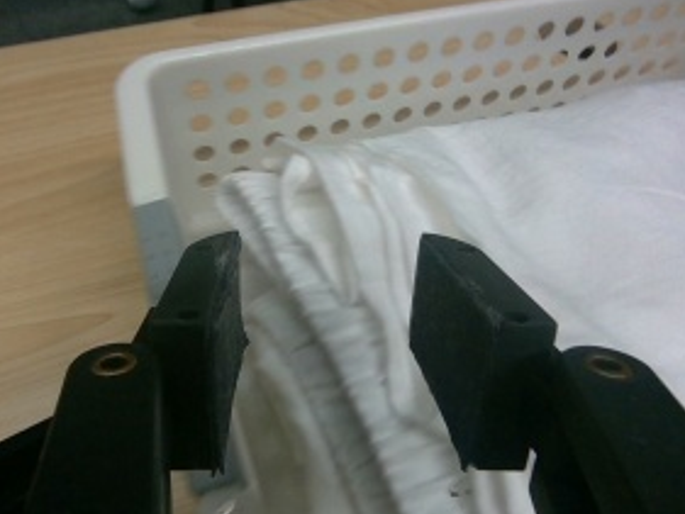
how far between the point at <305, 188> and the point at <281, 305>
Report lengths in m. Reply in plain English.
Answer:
Roughly 0.036 m.
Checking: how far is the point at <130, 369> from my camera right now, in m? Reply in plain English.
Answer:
Close to 0.066 m.
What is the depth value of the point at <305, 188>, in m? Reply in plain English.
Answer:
About 0.155 m.
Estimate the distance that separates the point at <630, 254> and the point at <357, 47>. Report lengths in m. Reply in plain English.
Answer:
Roughly 0.119 m.
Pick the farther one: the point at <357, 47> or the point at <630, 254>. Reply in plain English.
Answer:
The point at <357, 47> is the farther one.
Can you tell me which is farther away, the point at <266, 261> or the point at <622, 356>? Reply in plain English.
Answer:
The point at <266, 261> is farther.
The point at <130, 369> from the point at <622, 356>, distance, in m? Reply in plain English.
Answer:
My estimate is 0.065 m.
